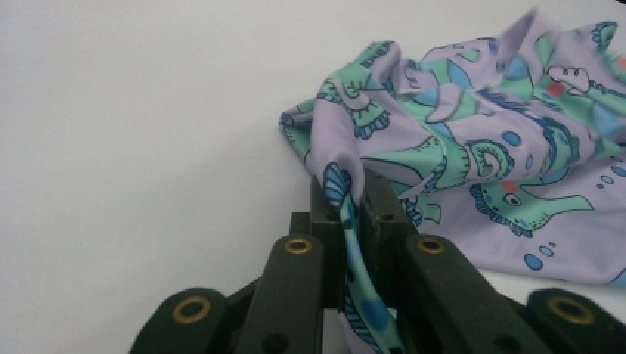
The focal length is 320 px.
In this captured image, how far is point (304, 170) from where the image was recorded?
0.17 metres

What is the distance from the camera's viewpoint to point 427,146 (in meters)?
0.13

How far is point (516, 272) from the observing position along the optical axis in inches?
5.42

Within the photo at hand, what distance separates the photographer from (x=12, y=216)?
0.14 meters

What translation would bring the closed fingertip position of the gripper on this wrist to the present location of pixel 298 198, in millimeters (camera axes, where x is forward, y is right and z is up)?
(45, -17, -3)

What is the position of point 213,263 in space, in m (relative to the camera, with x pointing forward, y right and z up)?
(0.133, -0.042, -0.036)

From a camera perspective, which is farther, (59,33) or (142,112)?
(59,33)

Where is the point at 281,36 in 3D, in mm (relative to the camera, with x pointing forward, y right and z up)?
(252, -25, 111)

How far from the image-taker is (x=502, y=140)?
143 millimetres

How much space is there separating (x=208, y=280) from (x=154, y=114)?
0.350ft

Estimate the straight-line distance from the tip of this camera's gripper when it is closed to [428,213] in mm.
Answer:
58

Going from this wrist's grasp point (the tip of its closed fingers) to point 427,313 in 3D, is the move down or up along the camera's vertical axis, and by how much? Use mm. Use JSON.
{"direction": "down", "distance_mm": 18}

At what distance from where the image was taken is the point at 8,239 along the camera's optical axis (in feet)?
0.42

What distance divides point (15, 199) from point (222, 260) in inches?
3.77

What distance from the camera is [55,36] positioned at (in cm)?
21.6

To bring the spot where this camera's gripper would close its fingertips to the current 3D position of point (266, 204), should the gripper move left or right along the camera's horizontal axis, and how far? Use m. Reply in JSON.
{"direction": "left", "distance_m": 0.032}

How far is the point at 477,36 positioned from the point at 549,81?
136 millimetres

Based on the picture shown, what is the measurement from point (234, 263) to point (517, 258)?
12.3cm

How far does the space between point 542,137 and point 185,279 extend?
17.4 centimetres

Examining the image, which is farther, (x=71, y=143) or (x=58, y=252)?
(x=71, y=143)

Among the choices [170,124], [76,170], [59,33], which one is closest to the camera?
[76,170]

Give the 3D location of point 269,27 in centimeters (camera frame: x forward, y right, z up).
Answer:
(25.8, -3.6, 12.2)

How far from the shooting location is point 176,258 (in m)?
0.13

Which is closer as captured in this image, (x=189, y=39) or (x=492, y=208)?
(x=492, y=208)

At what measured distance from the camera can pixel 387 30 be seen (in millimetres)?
278

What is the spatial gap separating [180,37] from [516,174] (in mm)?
233

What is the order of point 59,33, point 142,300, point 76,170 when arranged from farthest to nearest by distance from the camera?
point 59,33 → point 76,170 → point 142,300
